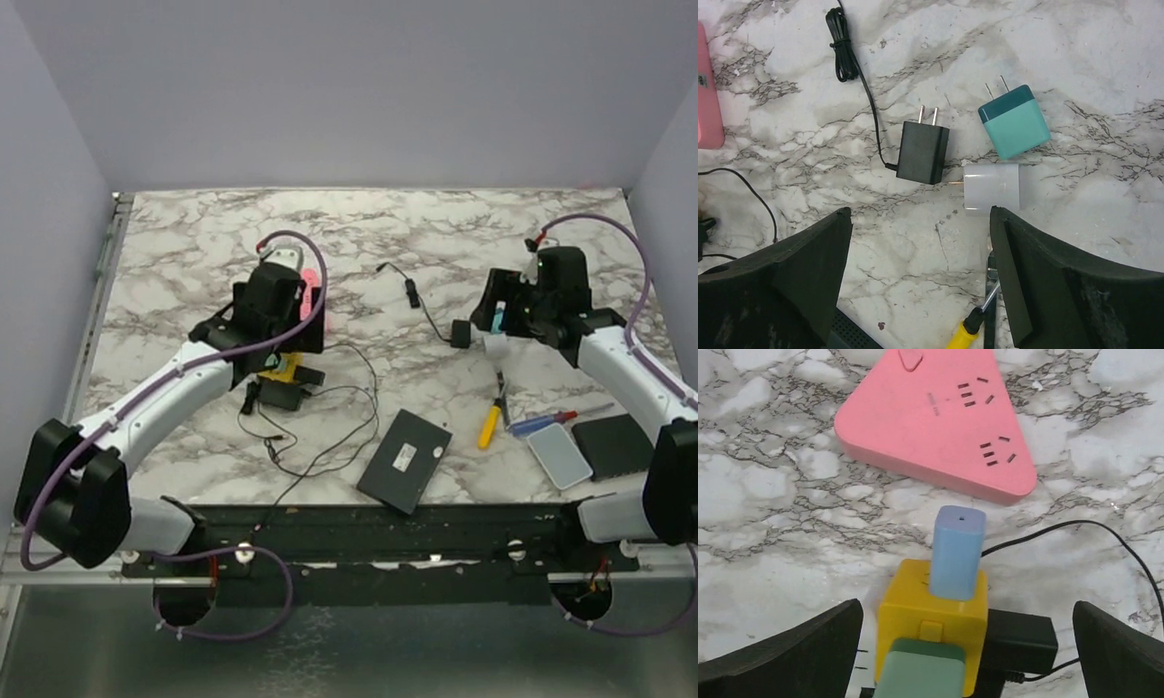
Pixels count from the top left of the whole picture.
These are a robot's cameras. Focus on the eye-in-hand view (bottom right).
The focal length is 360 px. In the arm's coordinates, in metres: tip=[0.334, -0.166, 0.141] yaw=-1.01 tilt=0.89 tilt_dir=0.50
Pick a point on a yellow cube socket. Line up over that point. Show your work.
Yellow cube socket: pixel (932, 614)
Where the gripper would land: (965, 599)
Error right in the picture ≈ -0.018 m
Error up in the picture ≈ -0.008 m
Picture right, in the arm's axes = (cos(yaw), sin(yaw)) = (cos(-1.01), sin(-1.01)) = (0.532, -0.847)
Picture up, in the arm's axes = (-sin(yaw), cos(yaw)) = (0.847, 0.532)
Move = error right × picture right + error up × picture up = -0.018 × (0.532, -0.847) + (-0.008) × (0.847, 0.532) = (-0.016, 0.011) m
Target = tip + move = (0.334, -0.166) + (-0.016, 0.011) = (0.318, -0.155) m
Length of the move = √((-0.016)² + 0.011²) = 0.019 m
Lined up before the move (within 0.02 m)? 0.019 < 0.02, so yes
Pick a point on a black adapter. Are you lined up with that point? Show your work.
Black adapter: pixel (1016, 646)
Where the gripper would land: (965, 599)
Error right in the picture ≈ 0.032 m
Error up in the picture ≈ -0.030 m
Picture right, in the arm's axes = (cos(yaw), sin(yaw)) = (cos(-1.01), sin(-1.01)) = (0.532, -0.847)
Picture up, in the arm's axes = (-sin(yaw), cos(yaw)) = (0.847, 0.532)
Move = error right × picture right + error up × picture up = 0.032 × (0.532, -0.847) + (-0.030) × (0.847, 0.532) = (-0.008, -0.043) m
Target = tip + move = (0.334, -0.166) + (-0.008, -0.043) = (0.326, -0.209) m
Length of the move = √((-0.008)² + (-0.043)²) = 0.044 m
Lined up (within 0.02 m)? 0.044 ≥ 0.02, so no
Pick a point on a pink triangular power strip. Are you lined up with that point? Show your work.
Pink triangular power strip: pixel (935, 415)
Where the gripper would land: (965, 599)
Error right in the picture ≈ -0.018 m
Error up in the picture ≈ 0.115 m
Picture right, in the arm's axes = (cos(yaw), sin(yaw)) = (cos(-1.01), sin(-1.01)) = (0.532, -0.847)
Picture up, in the arm's axes = (-sin(yaw), cos(yaw)) = (0.847, 0.532)
Move = error right × picture right + error up × picture up = -0.018 × (0.532, -0.847) + 0.115 × (0.847, 0.532) = (0.088, 0.076) m
Target = tip + move = (0.334, -0.166) + (0.088, 0.076) = (0.422, -0.090) m
Length of the move = √(0.088² + 0.076²) = 0.116 m
Lined up (within 0.02 m)? 0.116 ≥ 0.02, so no
